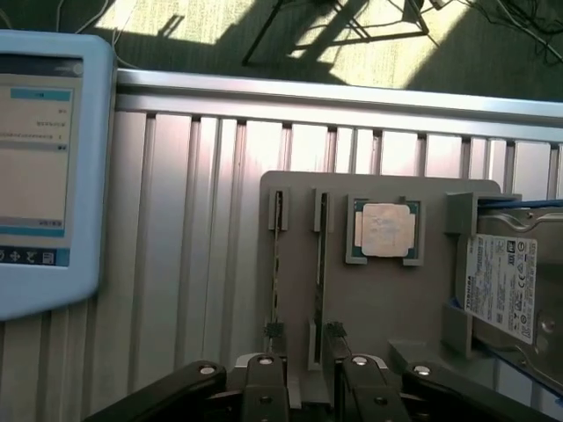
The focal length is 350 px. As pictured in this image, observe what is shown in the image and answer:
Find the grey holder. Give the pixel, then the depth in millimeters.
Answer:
(378,308), 294 millimeters

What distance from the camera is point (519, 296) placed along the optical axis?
210 mm

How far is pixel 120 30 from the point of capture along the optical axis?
3.668 feet

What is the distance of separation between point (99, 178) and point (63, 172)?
0.029 metres

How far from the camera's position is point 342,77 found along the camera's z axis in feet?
3.672

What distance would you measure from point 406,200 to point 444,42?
1.099m

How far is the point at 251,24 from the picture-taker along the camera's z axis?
112.4 centimetres

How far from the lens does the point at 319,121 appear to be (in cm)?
30.3

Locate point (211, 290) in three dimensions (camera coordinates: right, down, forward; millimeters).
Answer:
(-60, 65, 300)

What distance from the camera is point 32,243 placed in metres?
0.266

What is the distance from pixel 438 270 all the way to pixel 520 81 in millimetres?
1166

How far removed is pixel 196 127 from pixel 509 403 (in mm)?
287

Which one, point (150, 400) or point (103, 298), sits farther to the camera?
point (103, 298)

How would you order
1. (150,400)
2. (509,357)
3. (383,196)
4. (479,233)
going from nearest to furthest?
1. (150,400)
2. (509,357)
3. (479,233)
4. (383,196)

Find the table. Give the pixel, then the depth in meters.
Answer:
[194,265], 0.301 meters

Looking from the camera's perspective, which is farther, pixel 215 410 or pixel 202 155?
pixel 202 155

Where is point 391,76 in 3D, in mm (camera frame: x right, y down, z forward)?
(359, -451, 1121)

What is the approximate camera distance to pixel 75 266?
26.4 cm

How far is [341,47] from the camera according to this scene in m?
1.123
